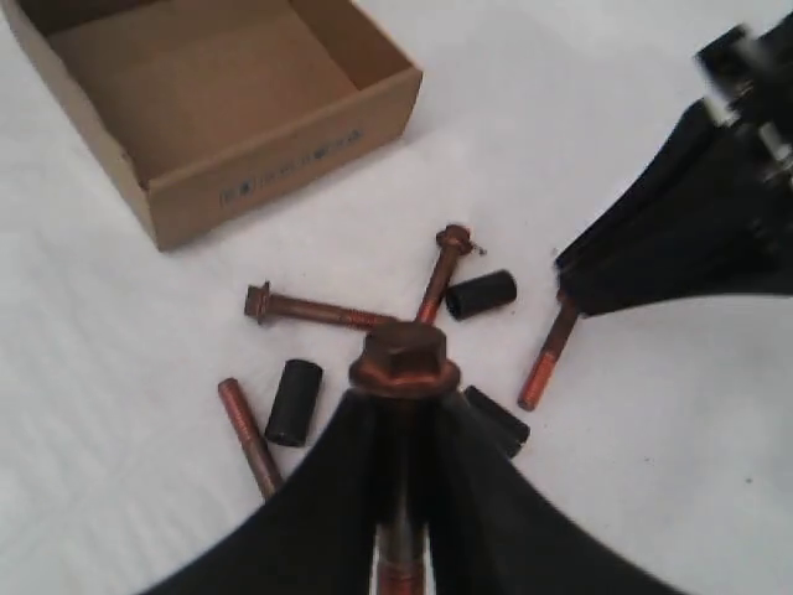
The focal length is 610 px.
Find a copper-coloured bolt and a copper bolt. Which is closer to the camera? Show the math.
Copper-coloured bolt: pixel (263, 303), depth ≈ 29.5 cm
Copper bolt: pixel (455, 242), depth ≈ 32.5 cm
Compare the depths: 29.5 < 32.5
Closer: copper-coloured bolt
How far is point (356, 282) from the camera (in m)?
0.316
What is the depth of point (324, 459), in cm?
8.8
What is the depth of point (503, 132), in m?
0.379
